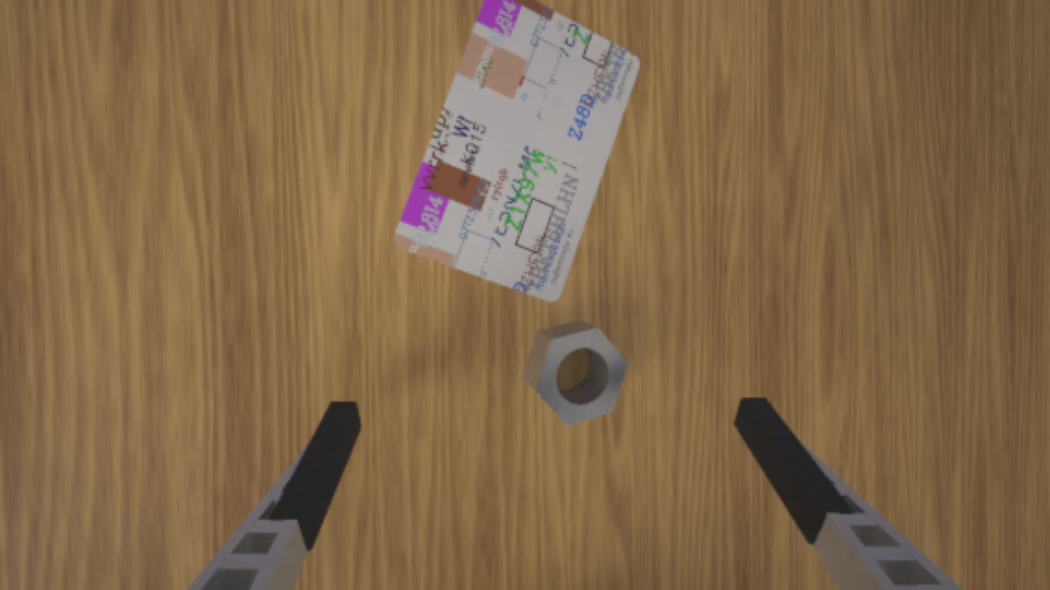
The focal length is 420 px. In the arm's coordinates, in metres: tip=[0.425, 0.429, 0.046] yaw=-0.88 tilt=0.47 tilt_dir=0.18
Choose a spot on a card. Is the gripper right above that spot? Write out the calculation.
Card: pixel (518, 147)
Where the gripper would land: (524, 385)
Error right in the image ≈ -0.002 m
Error up in the image ≈ 0.074 m
Image right, in the arm's axes = (cos(yaw), sin(yaw)) = (cos(-0.88), sin(-0.88)) = (0.637, -0.771)
Image up, in the arm's axes = (-sin(yaw), cos(yaw)) = (0.771, 0.637)
Move = error right × image right + error up × image up = -0.002 × (0.637, -0.771) + 0.074 × (0.771, 0.637) = (0.056, 0.049) m
Target = tip + move = (0.425, 0.429) + (0.056, 0.049) = (0.481, 0.478) m
Length of the move = √(0.056² + 0.049²) = 0.074 m
Lined up (within 0.02 m)? 0.074 ≥ 0.02, so no
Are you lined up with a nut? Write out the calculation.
Nut: pixel (592, 385)
Where the gripper would land: (524, 385)
Error right in the image ≈ 0.020 m
Error up in the image ≈ 0.000 m
Image right, in the arm's axes = (cos(yaw), sin(yaw)) = (cos(-0.88), sin(-0.88)) = (0.637, -0.771)
Image up, in the arm's axes = (-sin(yaw), cos(yaw)) = (0.771, 0.637)
Move = error right × image right + error up × image up = 0.020 × (0.637, -0.771) + 0.000 × (0.771, 0.637) = (0.013, -0.015) m
Target = tip + move = (0.425, 0.429) + (0.013, -0.015) = (0.438, 0.414) m
Length of the move = √(0.013² + (-0.015)²) = 0.01985 m
Lined up (within 0.02 m)? 0.01985 < 0.02, so yes
